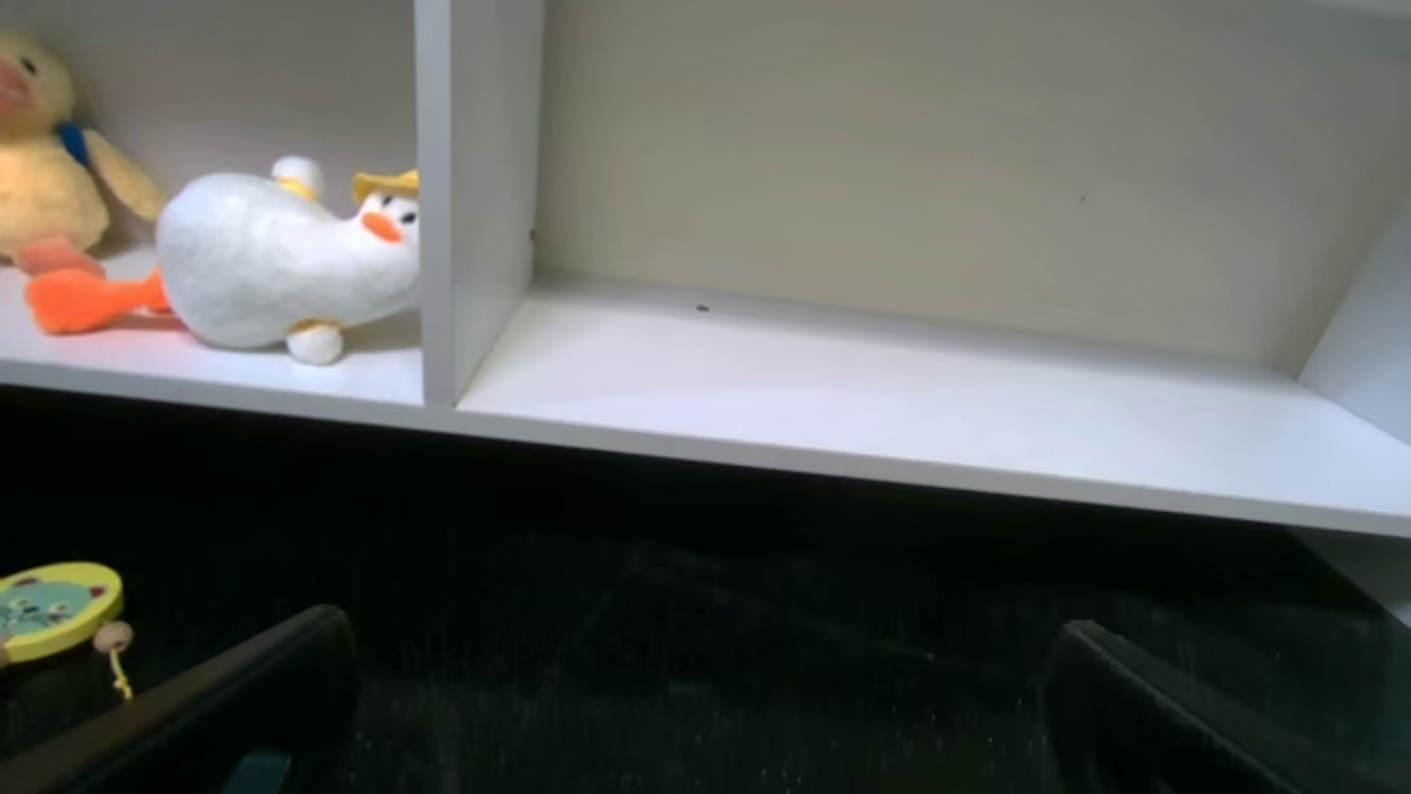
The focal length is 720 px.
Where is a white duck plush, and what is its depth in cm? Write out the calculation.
Location: (276, 254)
Edge pixels: (215, 345), (236, 174)
Apparent size = √((236 − 215)² + (345 − 174)²) = 172 px
True size ≈ 7.3 cm
Distance = focal length × true size / apparent size = 720 × 7.3 / 172 = 30.6 cm
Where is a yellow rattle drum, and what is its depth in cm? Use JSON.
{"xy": [56, 607], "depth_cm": 28.3}
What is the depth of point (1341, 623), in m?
0.389
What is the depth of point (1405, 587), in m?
0.403
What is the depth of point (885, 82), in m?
0.421
